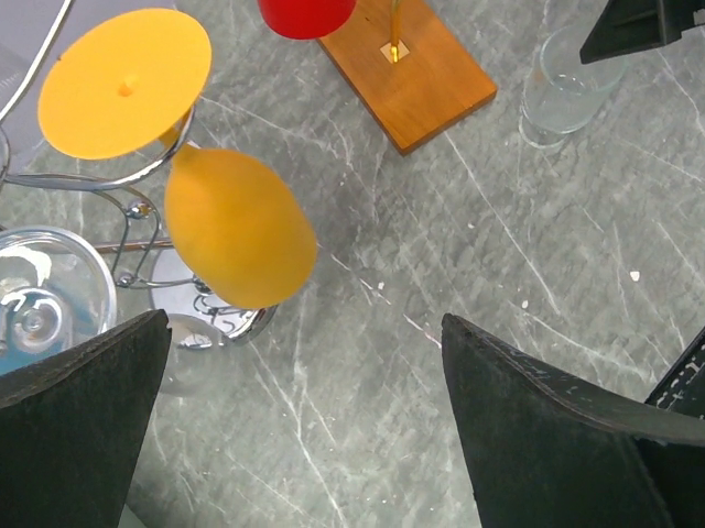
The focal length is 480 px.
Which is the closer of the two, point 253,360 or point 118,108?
point 118,108

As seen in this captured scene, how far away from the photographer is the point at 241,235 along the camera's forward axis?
253 mm

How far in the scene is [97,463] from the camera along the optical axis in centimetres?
10.0

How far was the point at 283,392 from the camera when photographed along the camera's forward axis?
48.4 centimetres

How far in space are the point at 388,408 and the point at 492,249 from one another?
7.57 inches

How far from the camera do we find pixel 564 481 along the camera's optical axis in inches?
3.00

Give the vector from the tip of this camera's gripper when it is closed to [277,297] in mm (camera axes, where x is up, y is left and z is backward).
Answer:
(-3, 33, -157)

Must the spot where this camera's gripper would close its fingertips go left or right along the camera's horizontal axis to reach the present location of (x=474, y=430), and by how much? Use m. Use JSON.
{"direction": "right", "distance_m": 0.046}

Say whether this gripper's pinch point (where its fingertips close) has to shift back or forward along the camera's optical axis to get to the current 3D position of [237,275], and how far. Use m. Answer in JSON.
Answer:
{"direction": "forward", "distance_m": 0.122}

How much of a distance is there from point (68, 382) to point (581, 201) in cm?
50.5

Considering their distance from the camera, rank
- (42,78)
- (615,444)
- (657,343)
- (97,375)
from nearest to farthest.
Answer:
(615,444), (97,375), (657,343), (42,78)

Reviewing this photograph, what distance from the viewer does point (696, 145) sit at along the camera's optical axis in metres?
0.496

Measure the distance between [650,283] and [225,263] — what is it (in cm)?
41.5

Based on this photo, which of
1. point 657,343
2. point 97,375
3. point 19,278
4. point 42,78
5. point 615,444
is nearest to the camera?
point 615,444

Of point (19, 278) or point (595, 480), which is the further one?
point (19, 278)

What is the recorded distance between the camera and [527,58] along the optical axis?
0.536 meters

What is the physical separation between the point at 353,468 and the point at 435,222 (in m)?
0.261

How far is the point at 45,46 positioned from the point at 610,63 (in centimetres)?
44.6

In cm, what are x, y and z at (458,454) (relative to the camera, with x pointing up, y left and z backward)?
(-18.1, -10.0, -45.6)

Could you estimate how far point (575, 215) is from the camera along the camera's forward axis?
19.42 inches

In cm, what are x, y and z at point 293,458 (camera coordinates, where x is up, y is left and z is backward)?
(-19.4, 5.9, -46.9)

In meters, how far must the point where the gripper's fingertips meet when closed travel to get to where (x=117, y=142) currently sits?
0.098

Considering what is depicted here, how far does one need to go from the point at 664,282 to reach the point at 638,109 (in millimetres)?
182

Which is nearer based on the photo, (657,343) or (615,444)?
(615,444)

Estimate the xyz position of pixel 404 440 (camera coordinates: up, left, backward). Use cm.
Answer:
(-17.1, -5.0, -46.3)

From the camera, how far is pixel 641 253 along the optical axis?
0.479m

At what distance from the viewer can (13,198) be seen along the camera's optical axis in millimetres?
570
